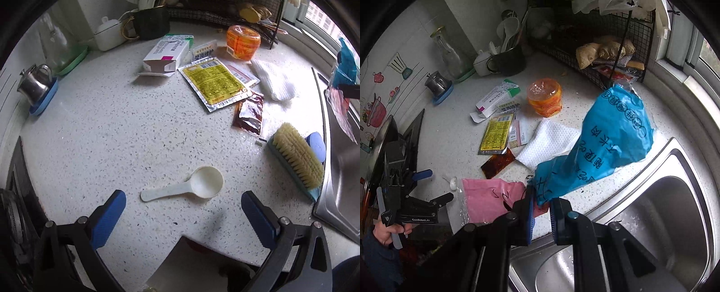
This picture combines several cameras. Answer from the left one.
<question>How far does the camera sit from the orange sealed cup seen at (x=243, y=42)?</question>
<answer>about 160 millimetres</answer>
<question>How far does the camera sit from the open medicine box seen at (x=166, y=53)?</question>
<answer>about 173 millimetres</answer>
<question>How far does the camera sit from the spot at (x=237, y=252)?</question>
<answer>about 108 millimetres</answer>
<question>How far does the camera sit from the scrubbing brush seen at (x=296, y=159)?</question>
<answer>about 112 millimetres</answer>
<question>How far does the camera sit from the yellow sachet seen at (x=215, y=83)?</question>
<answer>about 170 millimetres</answer>
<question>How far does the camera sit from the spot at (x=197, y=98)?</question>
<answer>about 170 millimetres</answer>
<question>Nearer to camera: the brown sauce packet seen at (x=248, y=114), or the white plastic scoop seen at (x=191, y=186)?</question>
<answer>the white plastic scoop</answer>
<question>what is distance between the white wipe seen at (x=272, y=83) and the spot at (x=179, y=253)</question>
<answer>about 255 millimetres</answer>
